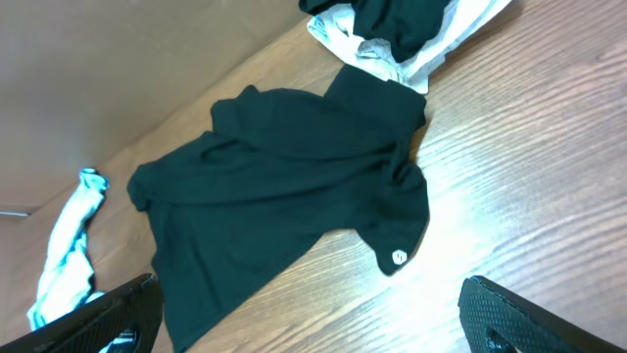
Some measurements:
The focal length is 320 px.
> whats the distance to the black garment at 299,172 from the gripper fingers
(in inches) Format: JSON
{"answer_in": 17.4}
